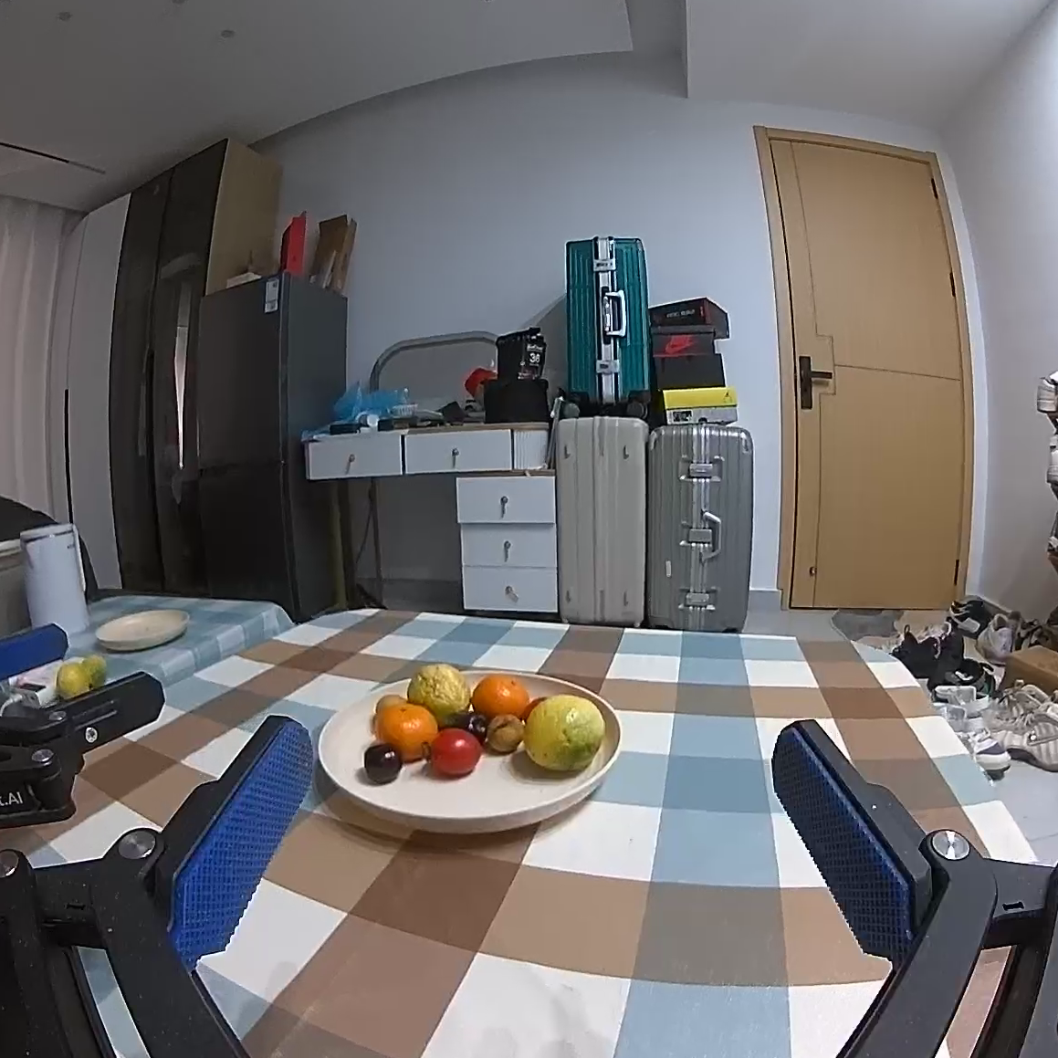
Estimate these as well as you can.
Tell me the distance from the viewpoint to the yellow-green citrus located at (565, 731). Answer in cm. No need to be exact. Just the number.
33

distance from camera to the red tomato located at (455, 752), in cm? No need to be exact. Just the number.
33

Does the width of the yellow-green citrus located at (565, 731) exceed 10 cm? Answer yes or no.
no

